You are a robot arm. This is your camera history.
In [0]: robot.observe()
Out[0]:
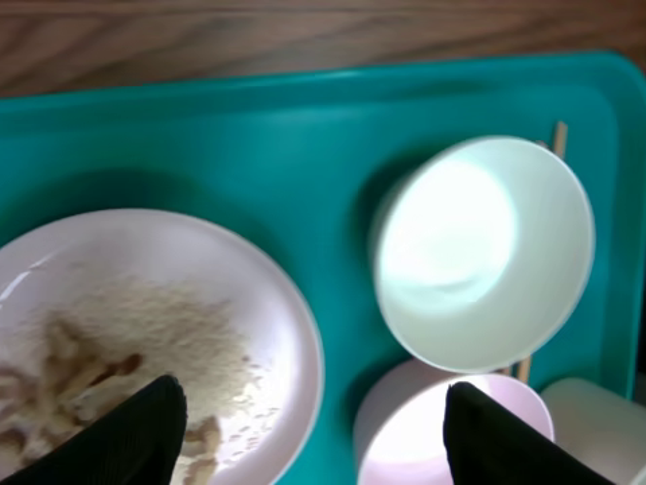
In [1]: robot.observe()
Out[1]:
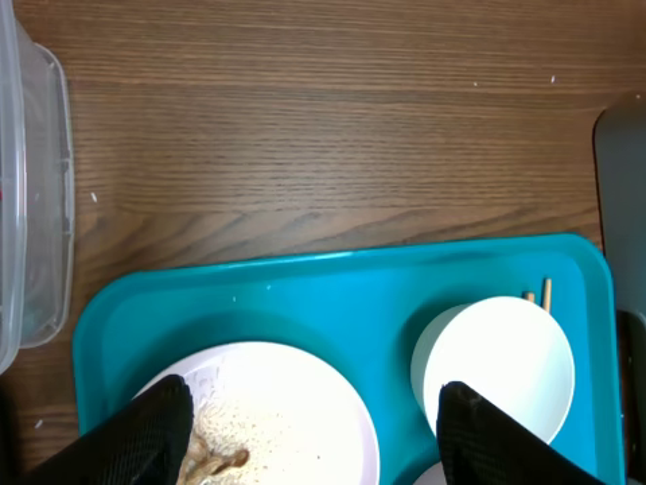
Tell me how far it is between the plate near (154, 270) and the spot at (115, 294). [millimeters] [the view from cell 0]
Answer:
The actual distance between the plate near (154, 270) and the spot at (115, 294) is close to 23 mm.
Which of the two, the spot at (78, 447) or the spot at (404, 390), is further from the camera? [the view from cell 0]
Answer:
In terms of distance to the camera, between the spot at (78, 447) and the spot at (404, 390) the larger belongs to the spot at (404, 390).
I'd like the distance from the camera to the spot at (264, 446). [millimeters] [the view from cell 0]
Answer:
The estimated depth of the spot at (264, 446) from the camera is 256 mm.
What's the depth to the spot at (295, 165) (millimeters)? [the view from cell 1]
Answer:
The distance between the lens and the spot at (295, 165) is 318 mm.
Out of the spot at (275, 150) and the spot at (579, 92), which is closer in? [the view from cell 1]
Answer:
The spot at (275, 150) and the spot at (579, 92) differ in depth, and the closer of them is the spot at (275, 150).
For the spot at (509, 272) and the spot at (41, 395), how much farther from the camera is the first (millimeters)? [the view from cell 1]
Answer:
The offset in depth of the spot at (509, 272) relative to the spot at (41, 395) is 81 mm.
